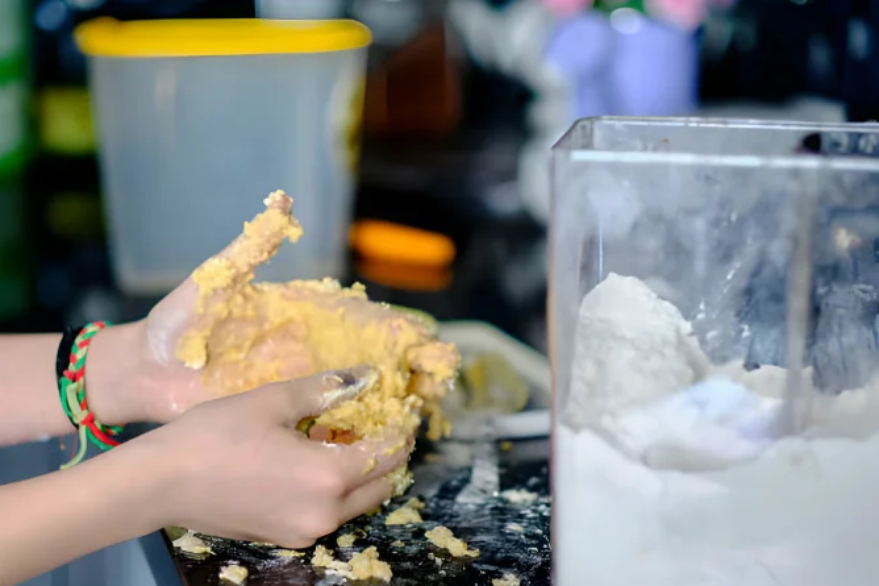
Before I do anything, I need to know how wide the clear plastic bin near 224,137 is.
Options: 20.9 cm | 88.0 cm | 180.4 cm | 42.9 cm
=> 20.9 cm
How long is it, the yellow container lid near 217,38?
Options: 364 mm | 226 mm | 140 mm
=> 226 mm
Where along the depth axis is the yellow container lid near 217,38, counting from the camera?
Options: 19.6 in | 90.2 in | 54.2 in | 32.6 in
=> 54.2 in
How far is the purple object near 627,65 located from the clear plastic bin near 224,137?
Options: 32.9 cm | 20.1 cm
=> 32.9 cm
